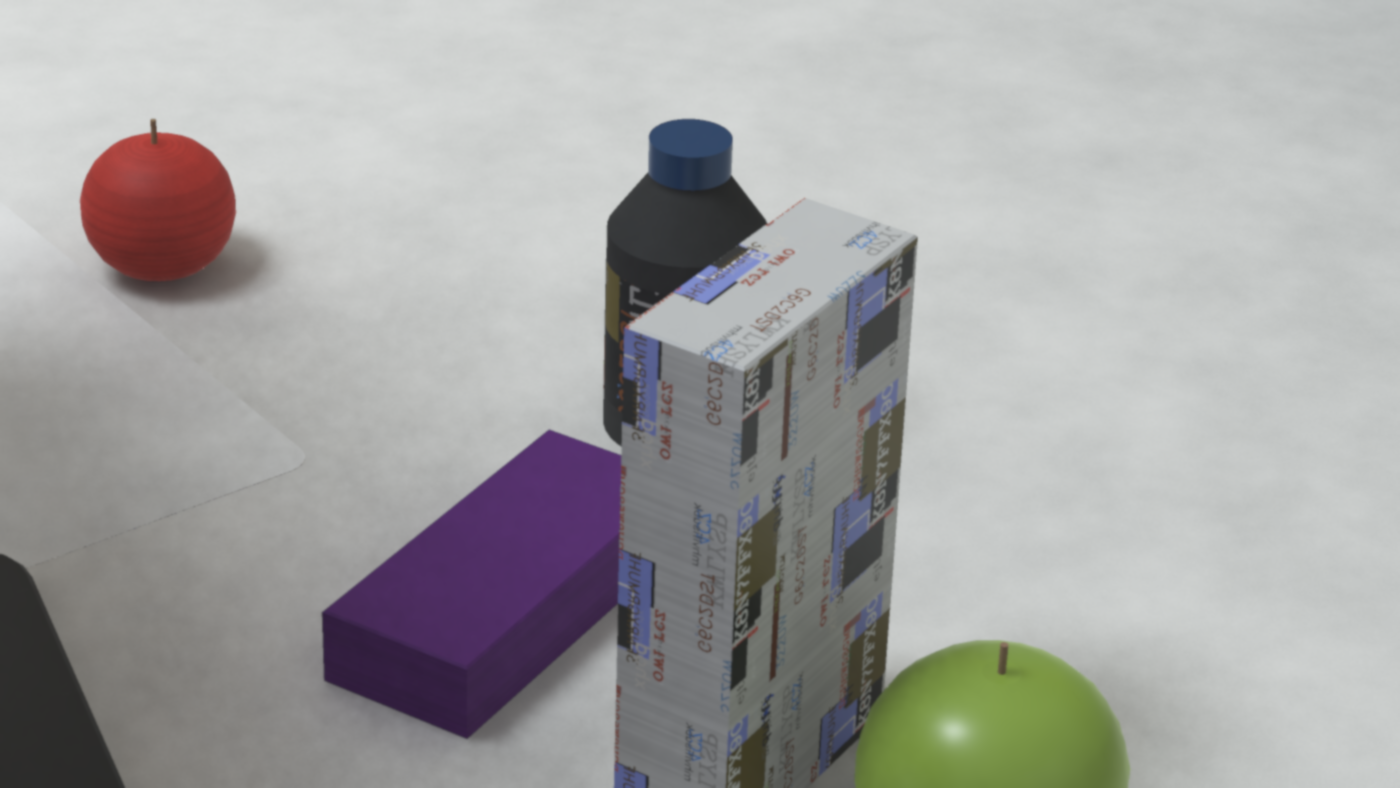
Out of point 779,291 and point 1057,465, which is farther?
point 1057,465

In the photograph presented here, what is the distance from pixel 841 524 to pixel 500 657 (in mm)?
131

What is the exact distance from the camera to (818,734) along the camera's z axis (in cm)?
107.1

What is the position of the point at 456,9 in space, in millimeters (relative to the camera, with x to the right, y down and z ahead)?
(-112, -177, 1560)

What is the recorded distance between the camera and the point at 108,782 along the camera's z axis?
1053 millimetres

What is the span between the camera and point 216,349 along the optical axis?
4.253ft

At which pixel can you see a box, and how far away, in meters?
[485, 590], 1.115 meters

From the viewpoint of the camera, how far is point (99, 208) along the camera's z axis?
1309 millimetres

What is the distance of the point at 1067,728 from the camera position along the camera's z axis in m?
0.995

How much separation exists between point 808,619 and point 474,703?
0.400 feet

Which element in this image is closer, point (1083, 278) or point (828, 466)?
point (828, 466)

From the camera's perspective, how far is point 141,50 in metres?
1.513

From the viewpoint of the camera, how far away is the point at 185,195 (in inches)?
51.43

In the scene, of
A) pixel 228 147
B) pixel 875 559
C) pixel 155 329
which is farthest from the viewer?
pixel 228 147

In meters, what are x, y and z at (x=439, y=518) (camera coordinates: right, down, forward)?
(-0.088, 0.042, 1.150)

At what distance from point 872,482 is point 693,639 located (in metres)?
0.082

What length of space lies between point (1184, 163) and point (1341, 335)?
0.149 m

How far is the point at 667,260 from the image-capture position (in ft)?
3.924
